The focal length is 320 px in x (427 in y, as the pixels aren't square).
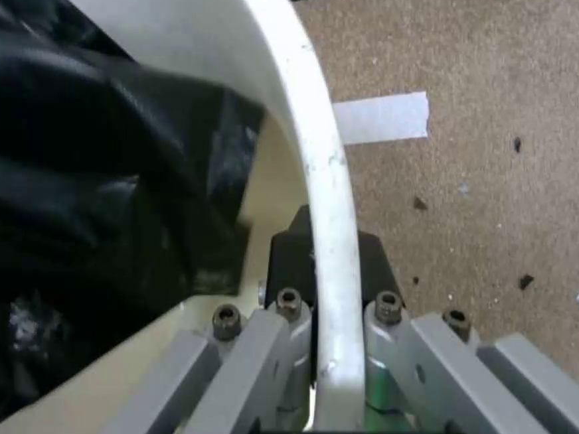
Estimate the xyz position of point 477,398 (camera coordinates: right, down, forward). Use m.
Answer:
(0.038, 0.028, 0.064)

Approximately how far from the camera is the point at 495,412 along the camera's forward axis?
0.200 ft

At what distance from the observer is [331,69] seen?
0.46 metres

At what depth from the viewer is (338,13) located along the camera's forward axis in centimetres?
47.9

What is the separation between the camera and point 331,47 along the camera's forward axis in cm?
46.8

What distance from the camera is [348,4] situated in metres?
0.48

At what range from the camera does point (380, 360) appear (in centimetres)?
9.2

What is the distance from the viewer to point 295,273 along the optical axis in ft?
0.35

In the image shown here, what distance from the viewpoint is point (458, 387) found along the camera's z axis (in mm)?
68

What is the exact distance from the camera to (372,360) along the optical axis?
0.09 meters
